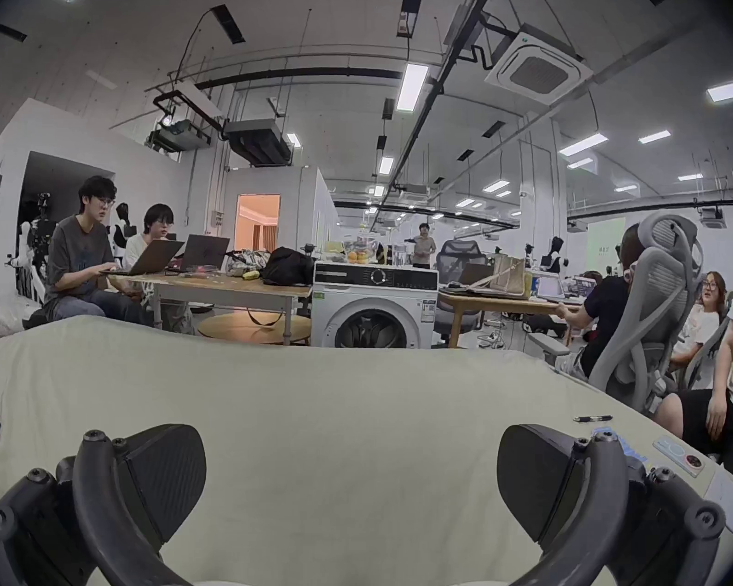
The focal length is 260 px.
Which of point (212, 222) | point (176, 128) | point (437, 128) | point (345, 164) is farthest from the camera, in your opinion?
point (345, 164)

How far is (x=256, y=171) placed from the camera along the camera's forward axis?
5593 millimetres

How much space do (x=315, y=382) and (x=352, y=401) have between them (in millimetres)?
116

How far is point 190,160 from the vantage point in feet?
15.564

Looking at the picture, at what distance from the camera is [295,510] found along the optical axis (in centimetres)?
22.4

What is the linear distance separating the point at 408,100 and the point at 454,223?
5090mm

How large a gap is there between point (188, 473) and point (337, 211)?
8.367 metres

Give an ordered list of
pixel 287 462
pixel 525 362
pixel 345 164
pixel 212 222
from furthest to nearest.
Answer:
pixel 345 164 → pixel 212 222 → pixel 525 362 → pixel 287 462

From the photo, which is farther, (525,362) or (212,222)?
(212,222)

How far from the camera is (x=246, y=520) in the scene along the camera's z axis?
0.192 meters

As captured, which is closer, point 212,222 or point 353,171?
point 212,222

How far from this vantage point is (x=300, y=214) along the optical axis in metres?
5.902

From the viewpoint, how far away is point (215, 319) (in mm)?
1528

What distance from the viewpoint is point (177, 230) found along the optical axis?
484.6cm

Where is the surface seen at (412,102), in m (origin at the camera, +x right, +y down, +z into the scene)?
(0.757, -2.969, 3.367)

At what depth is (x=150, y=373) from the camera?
461 mm

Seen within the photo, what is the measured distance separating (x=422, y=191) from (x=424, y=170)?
0.832 m

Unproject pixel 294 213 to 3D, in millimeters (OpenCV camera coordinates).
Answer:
(-1682, -1908, 5868)

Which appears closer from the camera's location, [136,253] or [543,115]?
[136,253]

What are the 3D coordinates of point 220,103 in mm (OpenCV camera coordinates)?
(-3253, -4385, 4326)

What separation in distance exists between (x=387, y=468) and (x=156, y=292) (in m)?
1.430

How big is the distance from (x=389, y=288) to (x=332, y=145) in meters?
7.769

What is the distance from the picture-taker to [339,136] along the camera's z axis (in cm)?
706.8
